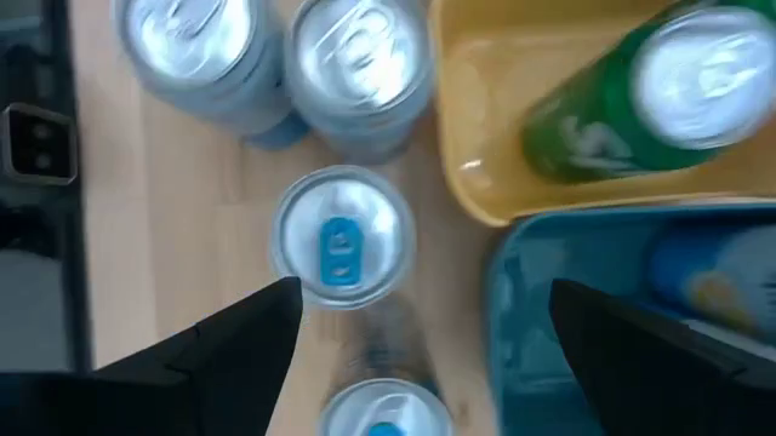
The silver-and-blue can located at x=203, y=44 vs. the blue tray located at x=583, y=246: which is farther from the gripper fingertips? Answer: the blue tray
The silver-and-blue can located at x=203, y=44 stays put; if you carried the yellow tray located at x=515, y=44 there, would you move it right or left across the image? Answer: left
Where is the blue tray located at x=583, y=246 vertically in the frame compared to the yellow tray located at x=515, y=44, up or down? Answer: down
compared to the yellow tray located at x=515, y=44, is the silver-and-blue can located at x=203, y=44 closer to or farther from the camera? Answer: closer
